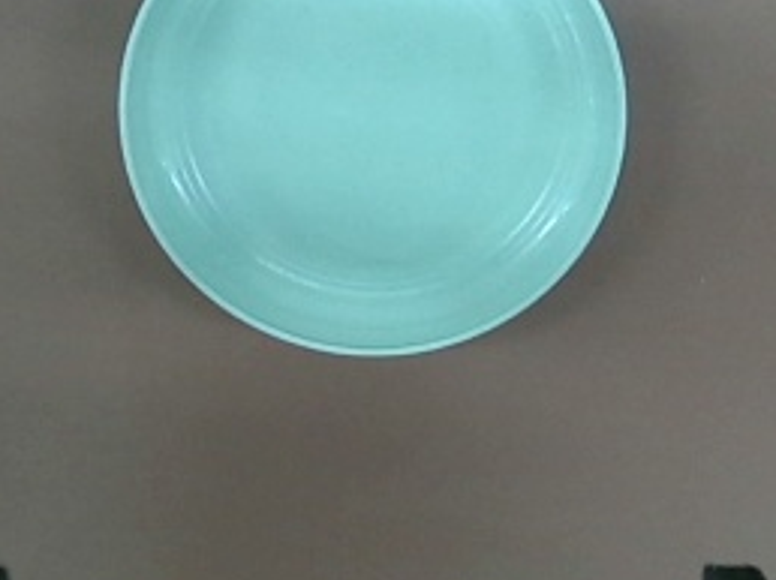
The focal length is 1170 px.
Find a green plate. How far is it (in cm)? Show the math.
Position in the image: (374, 94)
Opposite edges: (121, 111), (624, 111)
Apparent span = 624 - 121 = 503 px
True span ≈ 19.5 cm
Distance from the camera = focal length × true span / apparent span = 1170 × 19.5 / 503 = 45.4 cm
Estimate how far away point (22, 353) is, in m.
0.50
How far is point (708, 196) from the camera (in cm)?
49.4
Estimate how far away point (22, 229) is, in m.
0.49
